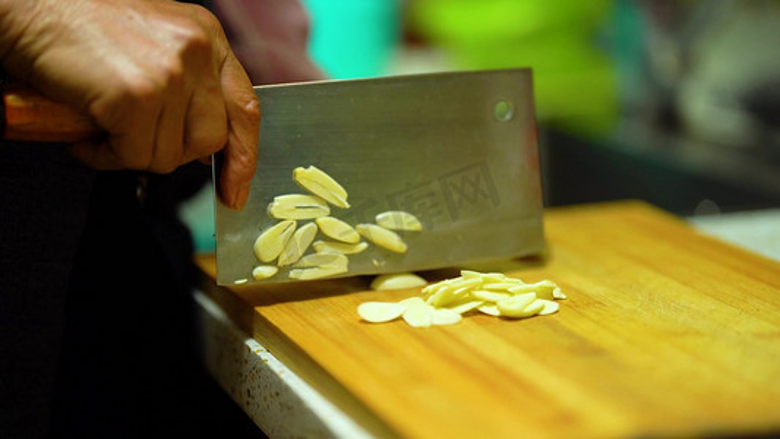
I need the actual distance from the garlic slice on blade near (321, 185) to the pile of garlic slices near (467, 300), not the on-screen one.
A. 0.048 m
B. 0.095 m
B. 0.095 m
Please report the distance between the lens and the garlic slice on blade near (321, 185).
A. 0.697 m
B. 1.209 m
A. 0.697 m
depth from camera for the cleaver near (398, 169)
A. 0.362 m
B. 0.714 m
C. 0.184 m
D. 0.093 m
B. 0.714 m
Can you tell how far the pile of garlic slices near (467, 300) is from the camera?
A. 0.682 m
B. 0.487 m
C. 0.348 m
A. 0.682 m
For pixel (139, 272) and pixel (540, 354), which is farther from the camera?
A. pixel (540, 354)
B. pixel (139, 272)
B. pixel (139, 272)
